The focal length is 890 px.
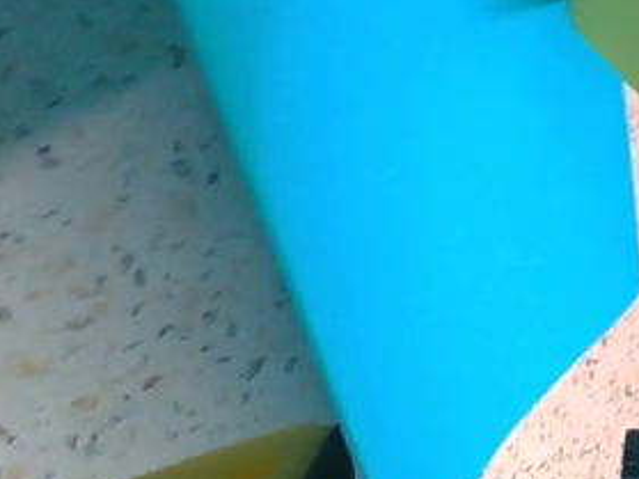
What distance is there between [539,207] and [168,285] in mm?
98

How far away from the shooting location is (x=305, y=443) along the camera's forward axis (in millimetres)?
88

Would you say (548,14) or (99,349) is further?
(548,14)

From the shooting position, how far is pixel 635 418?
27.8 cm

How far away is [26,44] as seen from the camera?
0.126 metres

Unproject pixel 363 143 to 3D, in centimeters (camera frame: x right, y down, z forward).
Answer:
(0.8, -1.8, 16.8)

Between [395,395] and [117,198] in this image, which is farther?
[395,395]

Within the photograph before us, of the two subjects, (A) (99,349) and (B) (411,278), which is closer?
(A) (99,349)

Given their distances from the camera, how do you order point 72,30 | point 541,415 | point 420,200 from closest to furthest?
point 72,30
point 420,200
point 541,415

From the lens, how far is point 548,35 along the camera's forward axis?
19.6cm

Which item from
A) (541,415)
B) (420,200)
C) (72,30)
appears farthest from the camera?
(541,415)

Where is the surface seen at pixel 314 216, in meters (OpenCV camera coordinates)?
(0.000, -0.004, 0.164)

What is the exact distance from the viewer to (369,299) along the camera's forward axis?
17.9 centimetres

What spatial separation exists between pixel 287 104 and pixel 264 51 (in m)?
0.011

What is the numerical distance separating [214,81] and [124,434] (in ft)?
0.193

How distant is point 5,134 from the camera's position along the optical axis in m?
0.128

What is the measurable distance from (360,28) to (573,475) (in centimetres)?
16.0

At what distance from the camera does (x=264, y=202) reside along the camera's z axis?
0.515 feet

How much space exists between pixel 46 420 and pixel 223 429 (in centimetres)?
3.3

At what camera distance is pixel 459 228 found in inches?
7.60

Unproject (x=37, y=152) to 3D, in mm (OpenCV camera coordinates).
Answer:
(-39, -13, 132)

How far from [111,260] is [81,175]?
0.015 m

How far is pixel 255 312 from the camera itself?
16.5 cm
